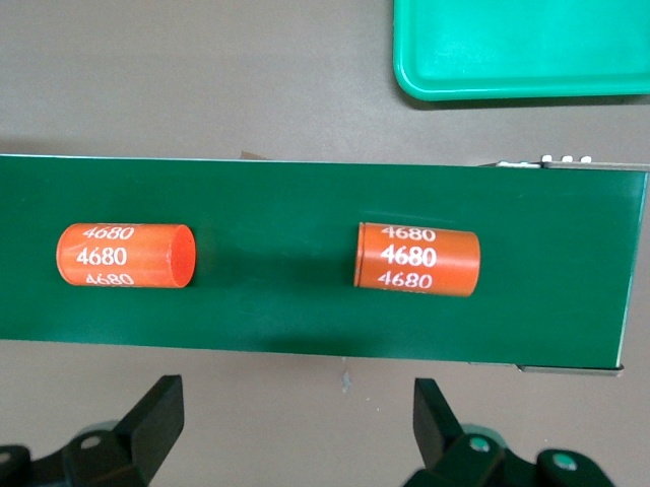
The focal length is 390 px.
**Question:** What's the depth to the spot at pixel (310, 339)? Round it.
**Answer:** 31 cm from the camera.

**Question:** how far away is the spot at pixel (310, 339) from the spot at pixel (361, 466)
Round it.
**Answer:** That's roughly 19 cm.

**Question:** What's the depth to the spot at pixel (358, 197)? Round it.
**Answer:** About 29 cm.

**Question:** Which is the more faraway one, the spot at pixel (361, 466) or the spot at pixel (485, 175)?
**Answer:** The spot at pixel (361, 466) is further away.

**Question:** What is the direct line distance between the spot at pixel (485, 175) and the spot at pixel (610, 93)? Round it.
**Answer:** Roughly 14 cm.

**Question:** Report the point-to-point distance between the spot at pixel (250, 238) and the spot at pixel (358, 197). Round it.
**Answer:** Close to 9 cm.

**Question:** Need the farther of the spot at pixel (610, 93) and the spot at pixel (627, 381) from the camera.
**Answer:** the spot at pixel (627, 381)

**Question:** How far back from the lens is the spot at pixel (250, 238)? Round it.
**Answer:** I'd estimate 30 cm.

